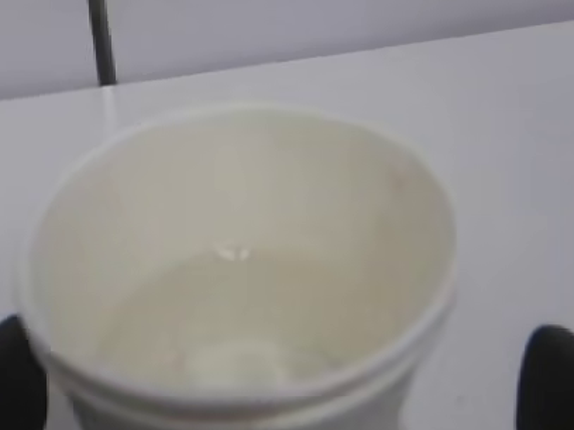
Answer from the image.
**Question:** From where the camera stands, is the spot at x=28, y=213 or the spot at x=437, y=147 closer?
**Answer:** the spot at x=28, y=213

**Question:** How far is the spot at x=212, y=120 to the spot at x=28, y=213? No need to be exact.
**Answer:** 13 cm

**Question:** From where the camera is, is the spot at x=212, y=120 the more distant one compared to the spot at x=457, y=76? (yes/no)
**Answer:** no

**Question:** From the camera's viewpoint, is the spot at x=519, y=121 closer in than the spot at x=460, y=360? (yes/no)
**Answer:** no

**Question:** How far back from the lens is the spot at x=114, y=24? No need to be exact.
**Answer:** 31 cm

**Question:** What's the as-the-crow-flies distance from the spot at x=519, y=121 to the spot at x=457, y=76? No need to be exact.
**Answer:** 5 cm

